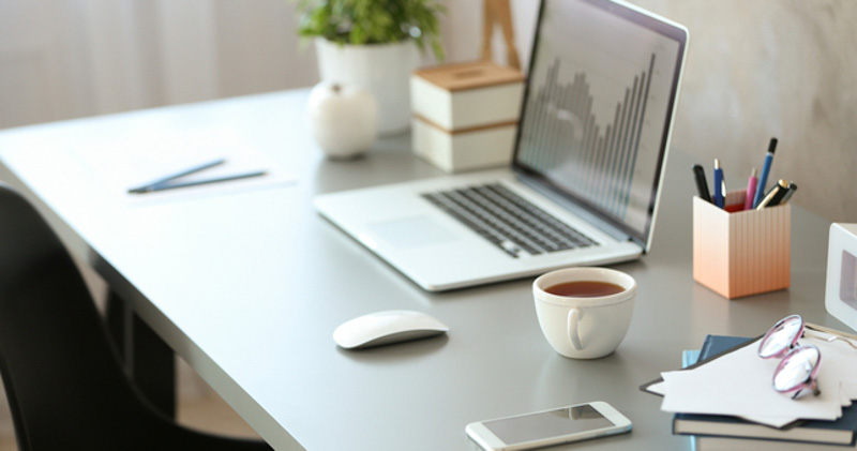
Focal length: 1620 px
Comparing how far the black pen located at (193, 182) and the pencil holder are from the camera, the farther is the black pen.
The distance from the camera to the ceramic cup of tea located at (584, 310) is 1.46 metres.
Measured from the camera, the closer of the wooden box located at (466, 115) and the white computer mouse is the white computer mouse.
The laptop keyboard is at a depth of 1.81 metres.
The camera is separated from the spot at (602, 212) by 1.79 metres.
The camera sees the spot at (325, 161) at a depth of 2.08 metres.
